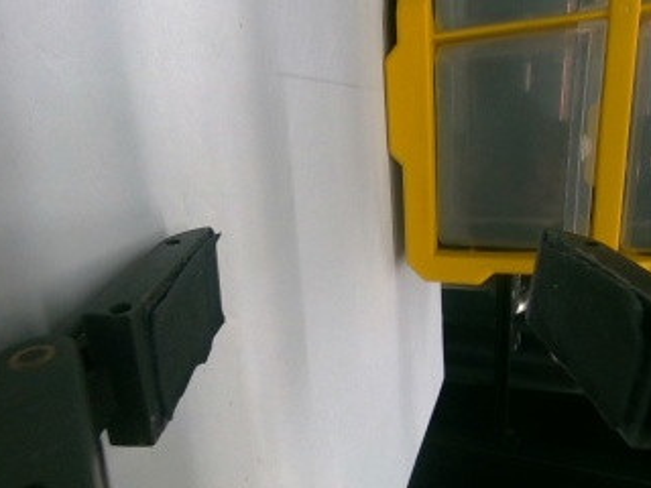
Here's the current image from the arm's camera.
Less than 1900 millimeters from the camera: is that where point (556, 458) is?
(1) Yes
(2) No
1
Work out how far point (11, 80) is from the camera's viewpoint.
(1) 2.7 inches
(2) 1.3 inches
1
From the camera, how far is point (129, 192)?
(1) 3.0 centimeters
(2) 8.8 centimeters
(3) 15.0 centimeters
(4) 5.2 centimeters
2
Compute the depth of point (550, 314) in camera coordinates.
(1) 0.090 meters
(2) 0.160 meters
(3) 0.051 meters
1
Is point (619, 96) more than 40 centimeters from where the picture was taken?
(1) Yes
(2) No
2
